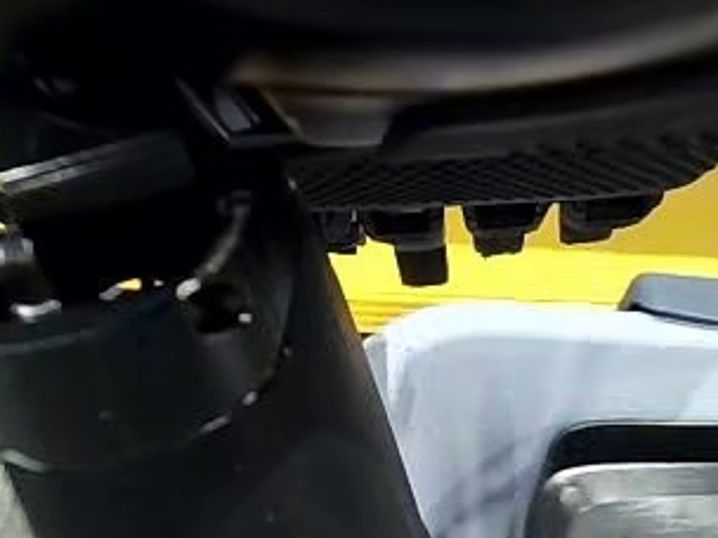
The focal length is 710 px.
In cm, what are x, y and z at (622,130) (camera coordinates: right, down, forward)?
(2.2, -1.2, 6.1)

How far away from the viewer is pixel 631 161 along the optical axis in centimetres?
6.6

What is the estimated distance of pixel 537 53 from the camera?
0.177 feet

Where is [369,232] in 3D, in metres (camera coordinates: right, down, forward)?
(0.002, -0.005, 0.096)

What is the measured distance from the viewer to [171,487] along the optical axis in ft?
0.21

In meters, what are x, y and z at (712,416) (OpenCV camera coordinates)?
(0.151, 0.062, 0.288)

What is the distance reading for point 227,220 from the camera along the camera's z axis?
0.06m

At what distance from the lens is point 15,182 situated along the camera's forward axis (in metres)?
0.06

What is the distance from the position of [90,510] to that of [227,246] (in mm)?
26

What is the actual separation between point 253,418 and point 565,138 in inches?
1.44

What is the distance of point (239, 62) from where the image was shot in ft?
0.19

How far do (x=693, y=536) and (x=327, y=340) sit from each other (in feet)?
0.89

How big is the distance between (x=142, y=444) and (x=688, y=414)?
280 mm

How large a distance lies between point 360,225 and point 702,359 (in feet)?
0.78

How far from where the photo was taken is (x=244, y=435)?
65mm

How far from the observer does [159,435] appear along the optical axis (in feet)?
0.20

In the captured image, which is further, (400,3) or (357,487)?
(357,487)

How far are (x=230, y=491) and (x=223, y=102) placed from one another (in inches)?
1.32

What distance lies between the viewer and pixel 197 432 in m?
0.06
